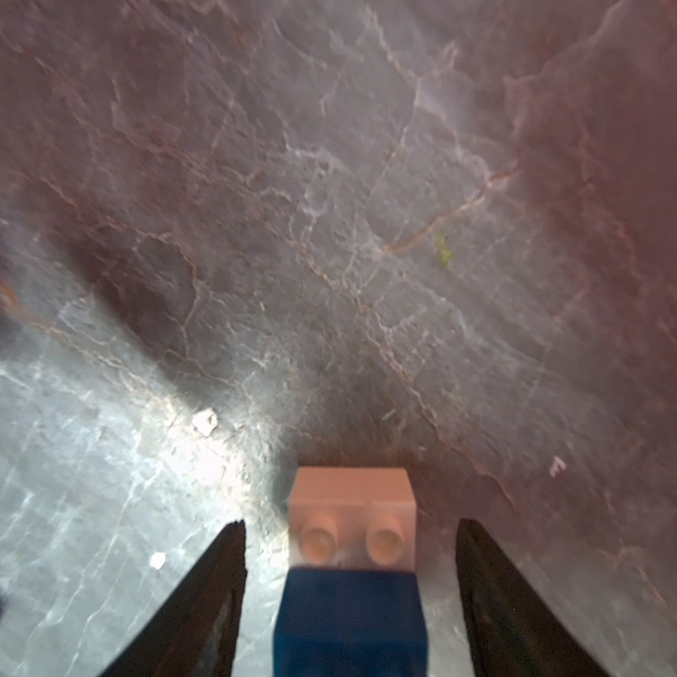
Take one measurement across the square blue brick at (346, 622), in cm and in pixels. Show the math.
Actual span ≈ 3.1 cm
Opposite edges: (276, 622), (424, 622)
Span in the image = 424 − 276 = 148 px
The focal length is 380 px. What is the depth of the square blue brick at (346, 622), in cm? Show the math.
Depth = focal length × actual span ÷ span in the image = 380 × 3.1 ÷ 148 = 8.0 cm
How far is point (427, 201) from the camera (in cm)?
10.6
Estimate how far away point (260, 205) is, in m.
0.107
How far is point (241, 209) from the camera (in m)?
0.107
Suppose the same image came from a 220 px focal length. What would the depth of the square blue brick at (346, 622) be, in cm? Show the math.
Depth = focal length × actual span ÷ span in the image = 220 × 3.1 ÷ 148 = 4.6 cm
